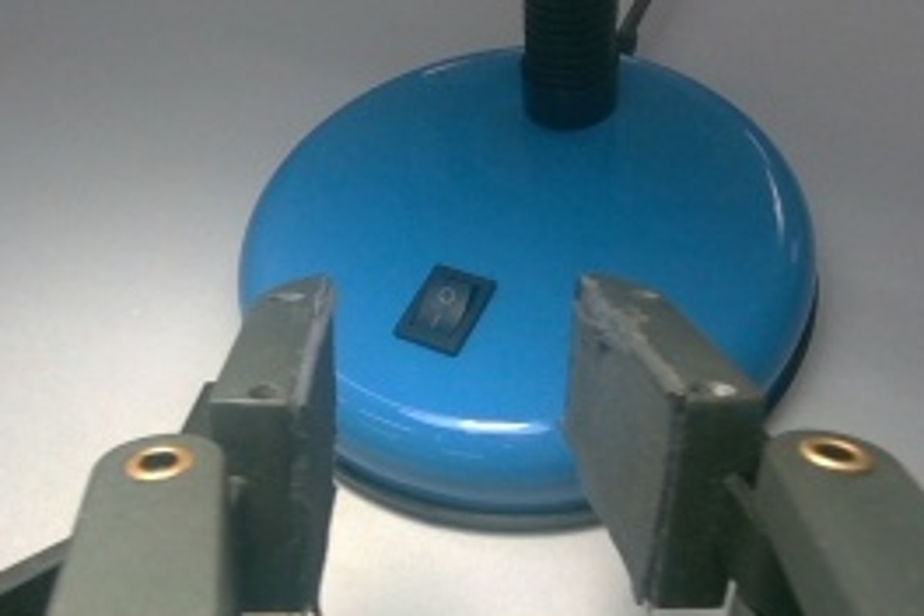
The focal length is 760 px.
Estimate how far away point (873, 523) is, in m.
0.063
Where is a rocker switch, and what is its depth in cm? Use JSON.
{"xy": [446, 306], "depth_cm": 16.8}
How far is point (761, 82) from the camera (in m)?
0.230
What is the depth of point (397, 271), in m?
0.177
